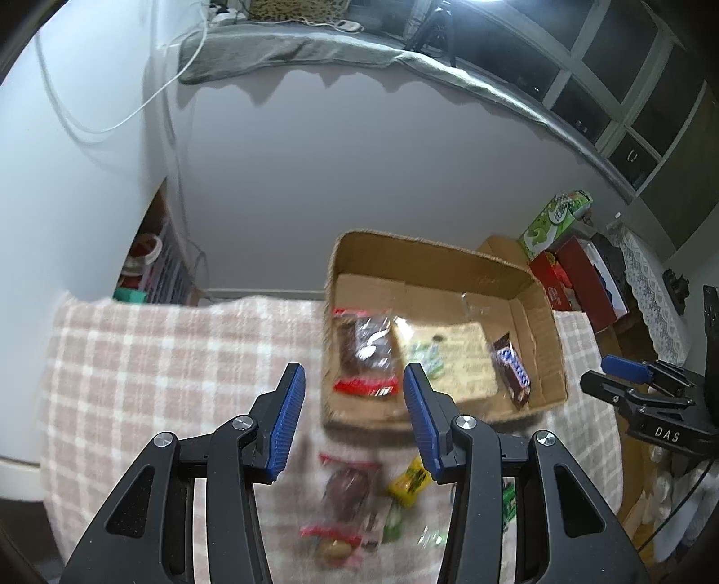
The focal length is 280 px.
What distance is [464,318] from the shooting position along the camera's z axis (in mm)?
306

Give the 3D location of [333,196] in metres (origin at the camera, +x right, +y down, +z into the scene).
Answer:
(-0.051, -0.255, 0.655)

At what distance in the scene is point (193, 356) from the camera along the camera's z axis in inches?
8.58

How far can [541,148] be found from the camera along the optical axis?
0.535 m

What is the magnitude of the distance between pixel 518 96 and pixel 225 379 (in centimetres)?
104.1

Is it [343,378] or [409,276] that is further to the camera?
[409,276]

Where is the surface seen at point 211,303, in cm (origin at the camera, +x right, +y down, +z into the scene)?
(-54.0, 1.9, 94.9)

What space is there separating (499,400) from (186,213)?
0.780 meters

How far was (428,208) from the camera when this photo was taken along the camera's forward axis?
724mm

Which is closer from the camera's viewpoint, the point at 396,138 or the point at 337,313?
the point at 337,313

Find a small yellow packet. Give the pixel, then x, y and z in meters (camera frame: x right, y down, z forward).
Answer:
(408, 483), at (0.047, 0.160, 0.198)

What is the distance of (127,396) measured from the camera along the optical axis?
0.587 ft

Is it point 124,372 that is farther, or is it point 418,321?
point 418,321

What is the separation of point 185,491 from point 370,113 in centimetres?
60.2

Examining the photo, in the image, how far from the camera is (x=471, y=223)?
2.598ft

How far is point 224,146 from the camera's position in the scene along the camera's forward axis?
480 mm

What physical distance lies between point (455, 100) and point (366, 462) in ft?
2.085

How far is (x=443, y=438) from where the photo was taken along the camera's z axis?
71 mm
